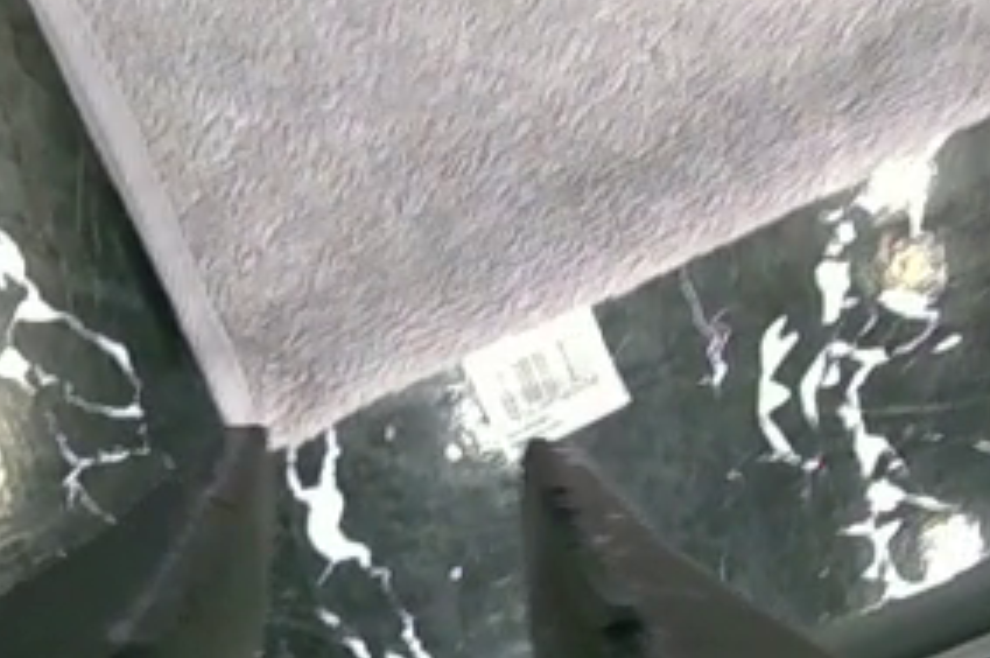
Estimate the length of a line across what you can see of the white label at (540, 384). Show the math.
Real span: about 3.0 cm
Opposite edges: (483, 409), (609, 356)
Span in pixels = sqrt((609 - 483)^2 + (409 - 356)^2) = 137 px
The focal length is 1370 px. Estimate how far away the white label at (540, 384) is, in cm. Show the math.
Depth = focal length * real span / span in pixels = 1370 * 3.0 / 137 = 30.0 cm
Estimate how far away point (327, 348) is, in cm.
26.1
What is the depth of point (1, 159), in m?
0.26
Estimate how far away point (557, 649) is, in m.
0.12
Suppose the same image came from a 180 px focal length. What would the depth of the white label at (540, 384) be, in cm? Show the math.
Depth = focal length * real span / span in pixels = 180 * 3.0 / 137 = 3.9 cm
